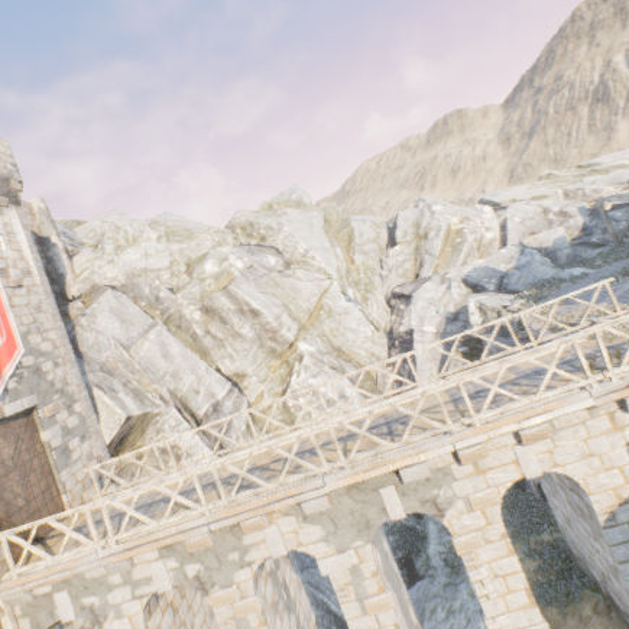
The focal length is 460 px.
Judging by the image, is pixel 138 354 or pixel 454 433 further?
pixel 138 354

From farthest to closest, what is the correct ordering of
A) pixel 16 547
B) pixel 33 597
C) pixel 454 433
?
pixel 16 547 > pixel 33 597 > pixel 454 433

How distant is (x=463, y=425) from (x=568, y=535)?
6096 millimetres

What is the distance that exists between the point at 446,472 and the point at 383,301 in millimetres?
20136

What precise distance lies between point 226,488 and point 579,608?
32.2ft

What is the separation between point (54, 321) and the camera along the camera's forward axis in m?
17.7

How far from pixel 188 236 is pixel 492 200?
28435mm

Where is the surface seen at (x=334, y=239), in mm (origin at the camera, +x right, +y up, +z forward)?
(1348, 5733, 34249)

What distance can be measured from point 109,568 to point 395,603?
709 cm

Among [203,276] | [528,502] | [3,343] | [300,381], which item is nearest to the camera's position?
[3,343]

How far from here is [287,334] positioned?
90.3ft

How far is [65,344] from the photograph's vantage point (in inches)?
708

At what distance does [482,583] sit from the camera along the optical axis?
37.3 ft

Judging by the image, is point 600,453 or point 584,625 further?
point 584,625

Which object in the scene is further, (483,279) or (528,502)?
(483,279)

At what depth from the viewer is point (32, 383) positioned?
51.1 ft

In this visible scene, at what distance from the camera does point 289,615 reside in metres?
13.6

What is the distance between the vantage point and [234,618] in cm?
1186

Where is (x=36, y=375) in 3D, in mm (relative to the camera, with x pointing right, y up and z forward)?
(-9986, -2134, 15902)

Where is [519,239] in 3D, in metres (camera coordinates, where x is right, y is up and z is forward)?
(13.13, 5.09, 31.31)

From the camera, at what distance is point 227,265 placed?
96.4 ft

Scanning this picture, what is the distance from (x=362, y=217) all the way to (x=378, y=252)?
12.6 feet

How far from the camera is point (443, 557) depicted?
19.7m
